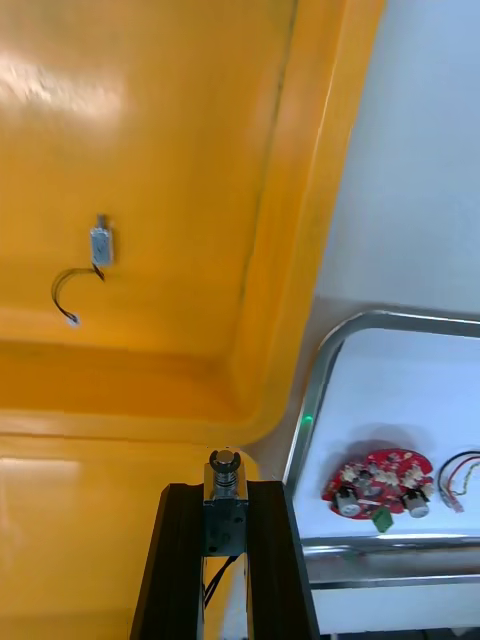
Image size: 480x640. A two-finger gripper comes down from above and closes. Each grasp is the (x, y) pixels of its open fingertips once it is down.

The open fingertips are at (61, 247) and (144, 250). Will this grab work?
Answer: Yes

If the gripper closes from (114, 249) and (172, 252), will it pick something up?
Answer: No

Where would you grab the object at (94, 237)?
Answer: [[74, 247], [132, 250]]

